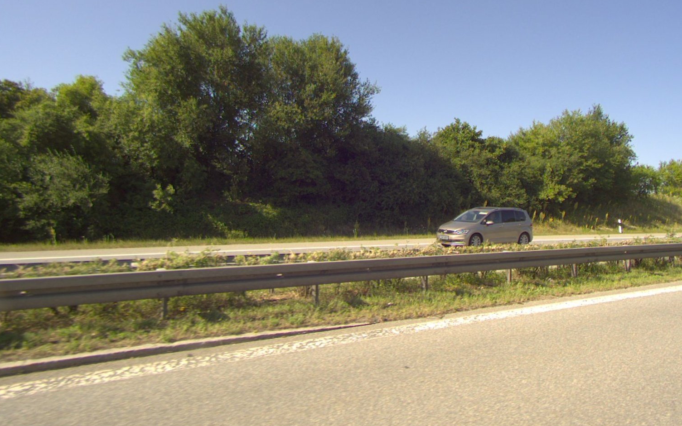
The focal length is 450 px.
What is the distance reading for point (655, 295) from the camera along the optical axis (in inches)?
283

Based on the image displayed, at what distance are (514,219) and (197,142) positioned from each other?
51.7 ft

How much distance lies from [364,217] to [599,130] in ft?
95.3

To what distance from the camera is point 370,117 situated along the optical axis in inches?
1271

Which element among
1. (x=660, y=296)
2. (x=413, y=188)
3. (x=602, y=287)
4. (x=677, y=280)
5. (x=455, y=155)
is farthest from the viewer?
(x=455, y=155)

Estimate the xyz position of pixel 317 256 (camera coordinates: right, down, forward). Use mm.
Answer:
(-308, 566, 6007)

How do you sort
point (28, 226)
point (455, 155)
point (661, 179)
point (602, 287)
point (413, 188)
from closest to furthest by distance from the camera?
point (602, 287) → point (28, 226) → point (413, 188) → point (455, 155) → point (661, 179)

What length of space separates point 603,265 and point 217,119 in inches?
749

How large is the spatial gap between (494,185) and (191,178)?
2094 cm

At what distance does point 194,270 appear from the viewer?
5.26 metres

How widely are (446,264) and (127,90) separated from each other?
20625 mm

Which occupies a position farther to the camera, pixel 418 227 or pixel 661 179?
pixel 661 179

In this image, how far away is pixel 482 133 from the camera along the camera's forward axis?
3502 cm

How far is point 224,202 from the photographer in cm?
2303

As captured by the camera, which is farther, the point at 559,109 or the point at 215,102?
the point at 559,109

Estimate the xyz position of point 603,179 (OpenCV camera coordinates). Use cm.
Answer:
(2300, -279, 3820)

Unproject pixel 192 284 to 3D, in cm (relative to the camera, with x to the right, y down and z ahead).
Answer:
(-170, 79, 522)

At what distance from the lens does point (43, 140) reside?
1906 centimetres

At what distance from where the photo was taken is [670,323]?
217 inches

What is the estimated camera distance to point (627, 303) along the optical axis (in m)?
6.47

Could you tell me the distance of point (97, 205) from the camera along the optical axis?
748 inches

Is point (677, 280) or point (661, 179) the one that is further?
point (661, 179)

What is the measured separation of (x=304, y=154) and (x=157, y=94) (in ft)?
24.5
